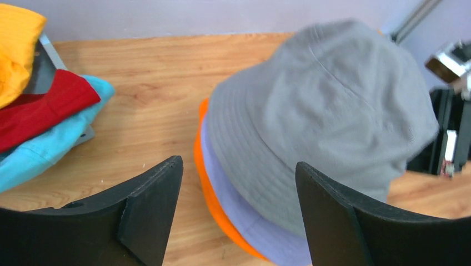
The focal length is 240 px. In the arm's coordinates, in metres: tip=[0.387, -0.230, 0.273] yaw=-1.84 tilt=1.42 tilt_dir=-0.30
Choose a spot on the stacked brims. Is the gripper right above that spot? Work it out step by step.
Stacked brims: at (245, 210)
Going straight down, the gripper lands at: (214, 213)
Error right in the image ≈ 0.027 m
Error up in the image ≈ -0.002 m
Image right, in the arm's axes = (cos(yaw), sin(yaw)) = (cos(-1.84), sin(-1.84)) = (-0.266, -0.964)
Image up, in the arm's axes = (-sin(yaw), cos(yaw)) = (0.964, -0.266)
Move = error right × image right + error up × image up = 0.027 × (-0.266, -0.964) + (-0.002) × (0.964, -0.266) = (-0.009, -0.025) m
Target = tip + move = (0.387, -0.230) + (-0.009, -0.025) = (0.378, -0.255) m
Length of the move = √((-0.009)² + (-0.025)²) = 0.027 m
Lined up (within 0.02 m)? 0.027 ≥ 0.02, so no
